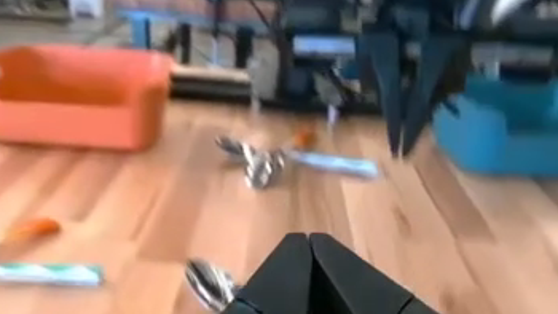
Prompt: Judging by depth only, is the spot at [179, 179] nearer to the viewer than the spot at [255, 94]?
Response: yes

Prompt: Who's closer to the camera, the spot at [436, 66] or the spot at [509, 166]?
Response: the spot at [436, 66]

Prompt: The spot at [480, 150] is how far from the camera? Round it.
Response: 56 centimeters

Prompt: is the spot at [463, 203] further away than 100 centimeters from cam
Response: no

Prompt: From the viewpoint of this shot, is the spot at [47, 144] under 20 centimeters away?
Response: no

